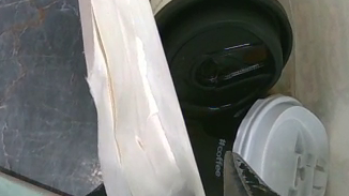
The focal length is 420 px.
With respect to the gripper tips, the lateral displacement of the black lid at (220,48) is 1.9 cm to the right.
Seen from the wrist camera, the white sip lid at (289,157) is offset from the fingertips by 6.0 cm to the right.
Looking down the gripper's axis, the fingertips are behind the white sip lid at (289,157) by 5.3 cm.
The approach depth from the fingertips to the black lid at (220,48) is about 8.7 cm.
